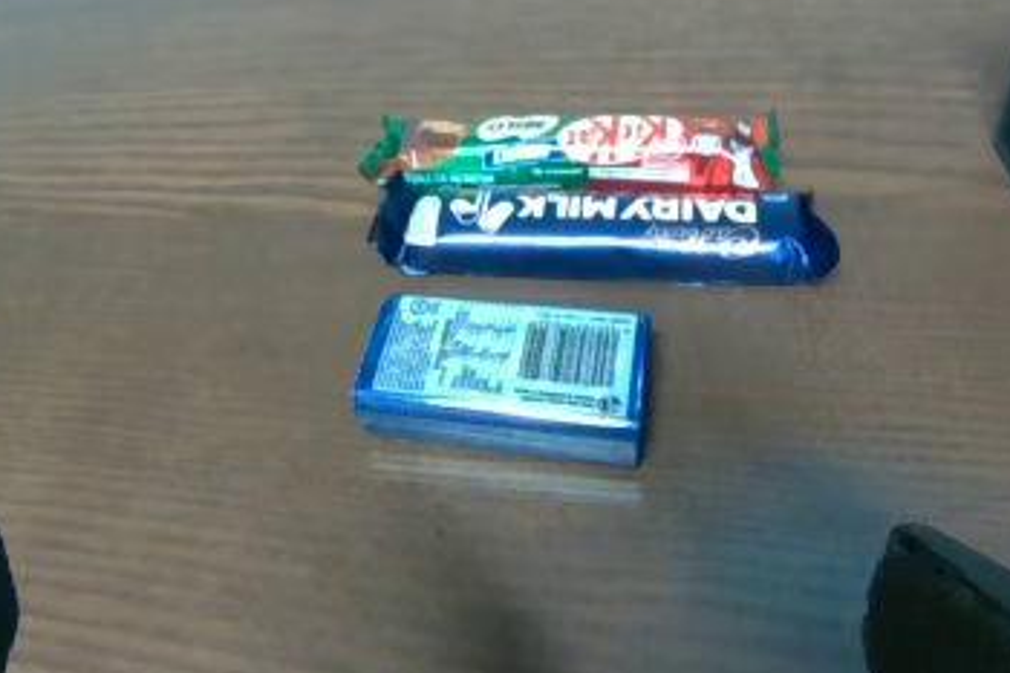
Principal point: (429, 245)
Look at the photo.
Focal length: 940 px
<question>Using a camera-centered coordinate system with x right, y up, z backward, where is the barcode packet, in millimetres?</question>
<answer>(23, -36, -249)</answer>
